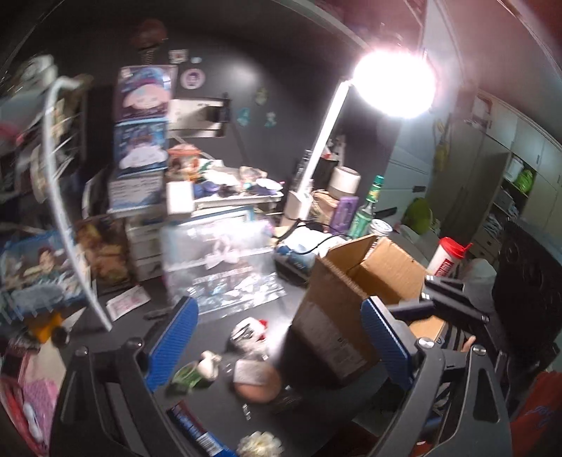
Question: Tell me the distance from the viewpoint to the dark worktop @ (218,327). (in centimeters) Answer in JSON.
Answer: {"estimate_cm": 34}

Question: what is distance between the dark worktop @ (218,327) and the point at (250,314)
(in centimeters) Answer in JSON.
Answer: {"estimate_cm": 7}

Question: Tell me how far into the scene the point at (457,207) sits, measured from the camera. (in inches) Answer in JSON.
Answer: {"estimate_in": 78}

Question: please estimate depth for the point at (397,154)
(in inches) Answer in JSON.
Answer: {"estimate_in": 36}

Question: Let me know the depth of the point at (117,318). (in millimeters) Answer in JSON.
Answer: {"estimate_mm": 277}

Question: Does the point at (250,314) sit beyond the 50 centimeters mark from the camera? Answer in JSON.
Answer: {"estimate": false}

